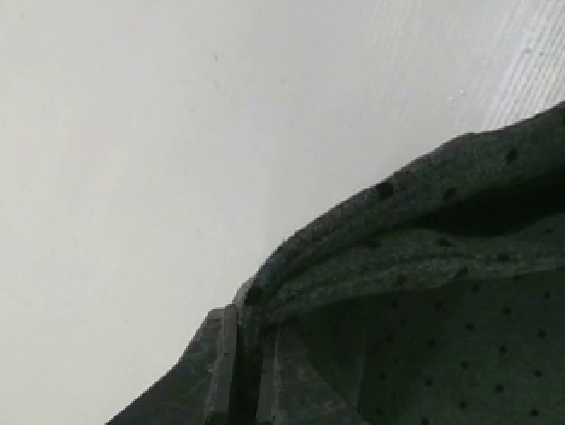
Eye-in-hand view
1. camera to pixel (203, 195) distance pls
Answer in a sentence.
Relative to the camera, pixel (203, 195) sits at a depth of 42.3 cm.
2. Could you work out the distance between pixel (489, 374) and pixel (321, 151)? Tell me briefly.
Straight-line distance, pixel (489, 374) to pixel (321, 151): 16.4 cm.
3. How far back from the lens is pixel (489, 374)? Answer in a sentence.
By my estimate, pixel (489, 374) is 30.1 cm from the camera.
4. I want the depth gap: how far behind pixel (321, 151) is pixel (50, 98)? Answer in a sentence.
The distance from the camera to pixel (50, 98) exceeds that to pixel (321, 151) by 6.5 cm.
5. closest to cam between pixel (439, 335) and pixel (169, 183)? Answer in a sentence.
Between pixel (439, 335) and pixel (169, 183), the one that comes first in depth is pixel (439, 335).
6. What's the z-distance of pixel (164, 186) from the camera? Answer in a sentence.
The camera sees pixel (164, 186) at a depth of 43.2 cm.
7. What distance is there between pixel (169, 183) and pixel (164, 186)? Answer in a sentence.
The actual distance between pixel (169, 183) and pixel (164, 186) is close to 0.4 cm.
